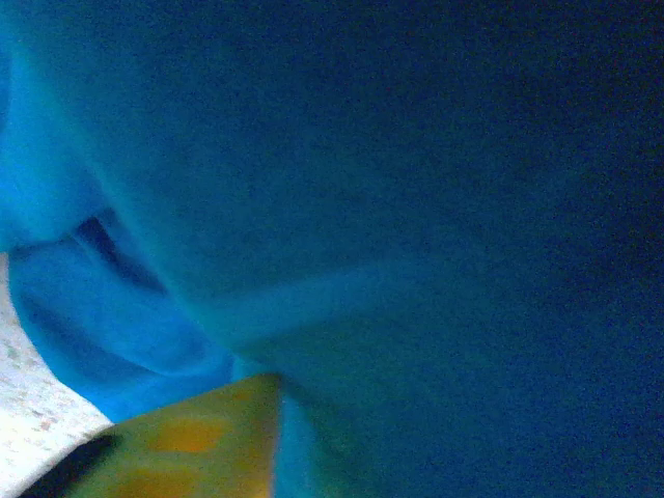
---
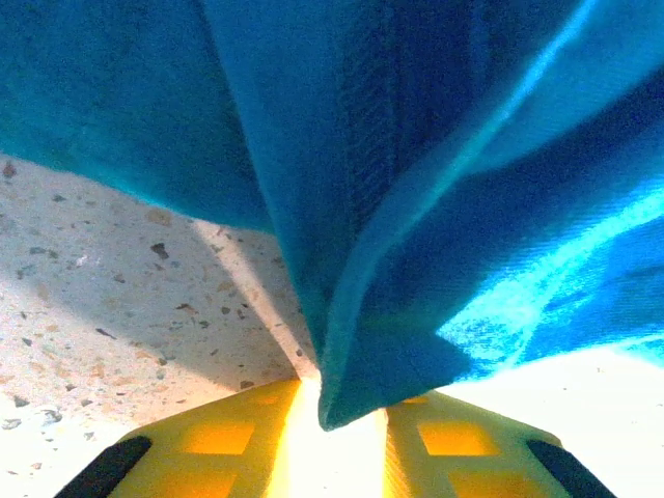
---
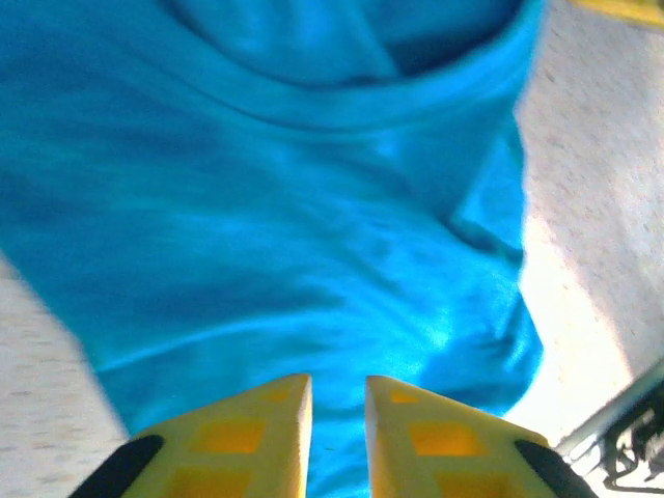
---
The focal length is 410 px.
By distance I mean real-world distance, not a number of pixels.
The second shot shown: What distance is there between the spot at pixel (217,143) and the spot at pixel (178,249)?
approximately 2.1cm
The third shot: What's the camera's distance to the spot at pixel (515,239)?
approximately 22.1cm
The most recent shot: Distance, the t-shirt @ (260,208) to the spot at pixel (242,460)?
approximately 11.8cm
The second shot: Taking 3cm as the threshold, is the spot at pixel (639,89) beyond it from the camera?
yes
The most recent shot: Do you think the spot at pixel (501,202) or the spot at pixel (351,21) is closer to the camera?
the spot at pixel (351,21)
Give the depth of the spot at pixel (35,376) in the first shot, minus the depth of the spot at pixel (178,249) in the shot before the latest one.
12.6cm
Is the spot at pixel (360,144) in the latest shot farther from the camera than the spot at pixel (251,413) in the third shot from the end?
yes
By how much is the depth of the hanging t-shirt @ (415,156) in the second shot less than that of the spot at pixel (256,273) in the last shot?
10.3cm
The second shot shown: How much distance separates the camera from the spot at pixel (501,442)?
approximately 6.2cm
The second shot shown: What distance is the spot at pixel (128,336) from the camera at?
approximately 7.8cm
